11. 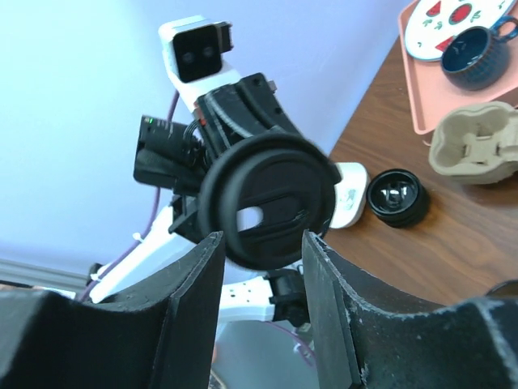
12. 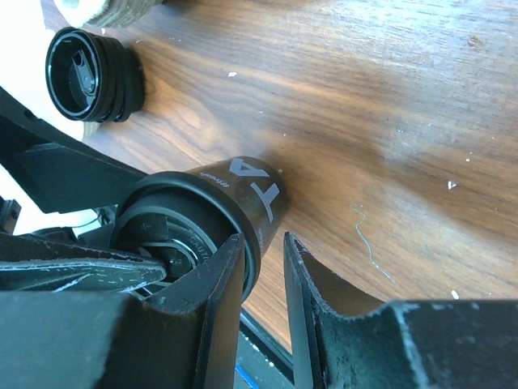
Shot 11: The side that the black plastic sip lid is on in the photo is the right.
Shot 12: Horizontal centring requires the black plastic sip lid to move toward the right.
